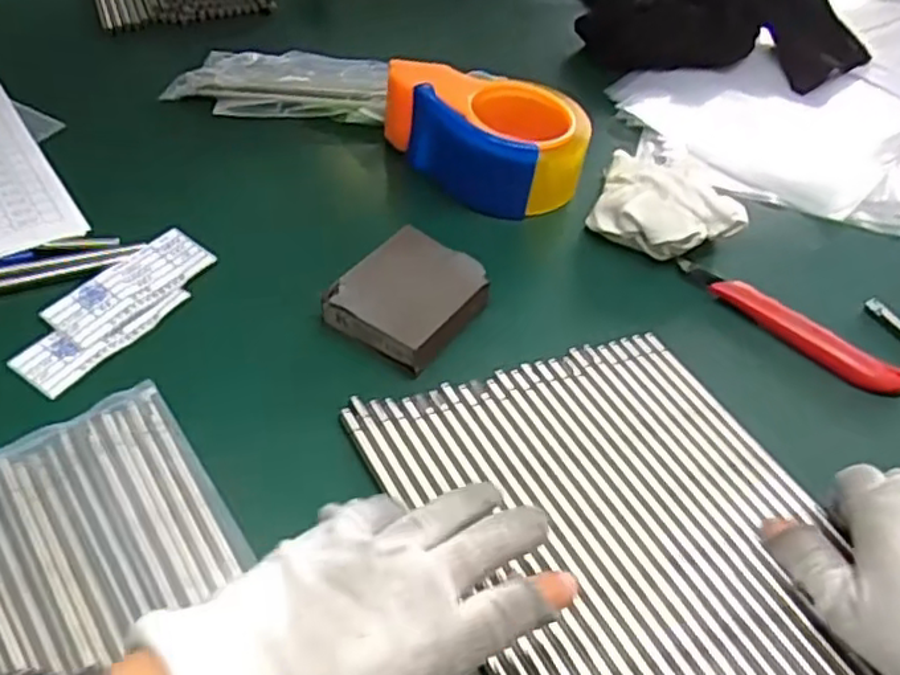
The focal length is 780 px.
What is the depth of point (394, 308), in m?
0.449
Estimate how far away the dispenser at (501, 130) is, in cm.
55.0
